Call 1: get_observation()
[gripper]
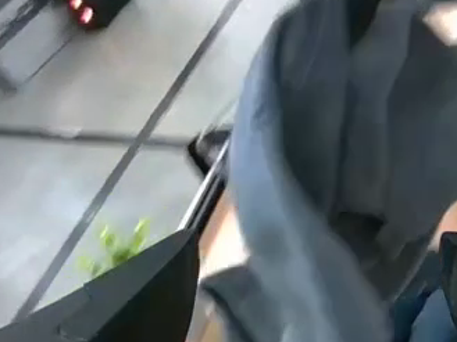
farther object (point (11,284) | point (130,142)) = point (130,142)
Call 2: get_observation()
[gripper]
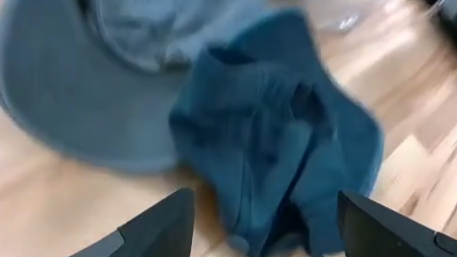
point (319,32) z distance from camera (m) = 0.4
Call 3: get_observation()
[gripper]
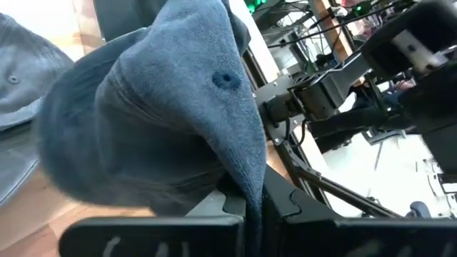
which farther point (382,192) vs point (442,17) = point (382,192)
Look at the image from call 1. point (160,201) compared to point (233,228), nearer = point (233,228)
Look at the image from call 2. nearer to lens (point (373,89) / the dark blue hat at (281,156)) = dark blue hat at (281,156)
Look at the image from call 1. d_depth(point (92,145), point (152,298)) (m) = 2.5
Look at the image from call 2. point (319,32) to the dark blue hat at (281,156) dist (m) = 0.2
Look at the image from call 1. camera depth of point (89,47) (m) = 3.5
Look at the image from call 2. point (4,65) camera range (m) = 0.2
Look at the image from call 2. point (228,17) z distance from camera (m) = 0.3
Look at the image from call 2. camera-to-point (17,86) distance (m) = 0.2
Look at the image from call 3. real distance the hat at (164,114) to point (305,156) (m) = 0.5
